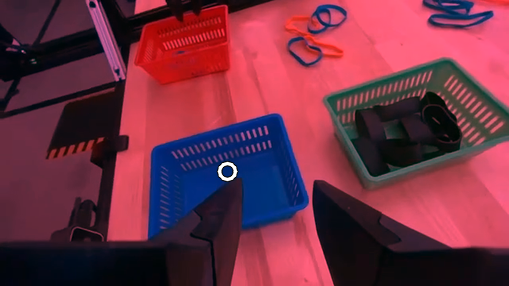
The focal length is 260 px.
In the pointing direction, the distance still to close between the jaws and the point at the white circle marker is 194 mm.
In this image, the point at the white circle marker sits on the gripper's left.
